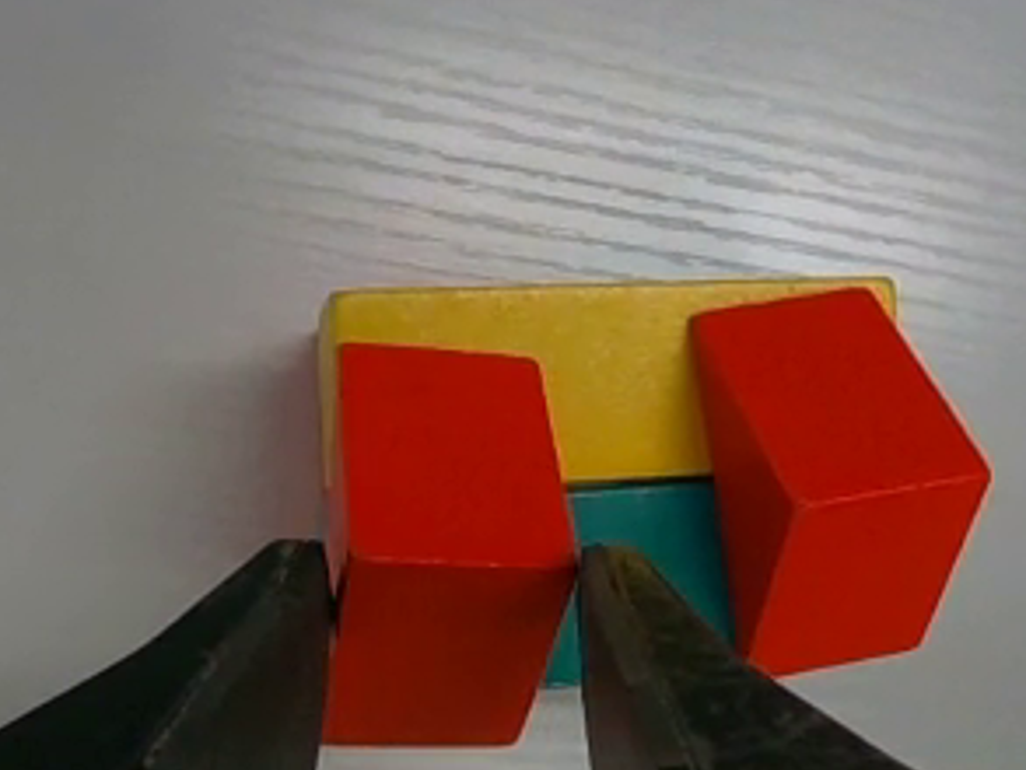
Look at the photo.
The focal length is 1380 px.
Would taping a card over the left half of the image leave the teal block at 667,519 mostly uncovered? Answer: yes
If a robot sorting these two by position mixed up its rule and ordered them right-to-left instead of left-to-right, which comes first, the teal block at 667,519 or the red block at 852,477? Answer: the red block
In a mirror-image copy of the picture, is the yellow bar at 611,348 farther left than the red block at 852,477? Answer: no
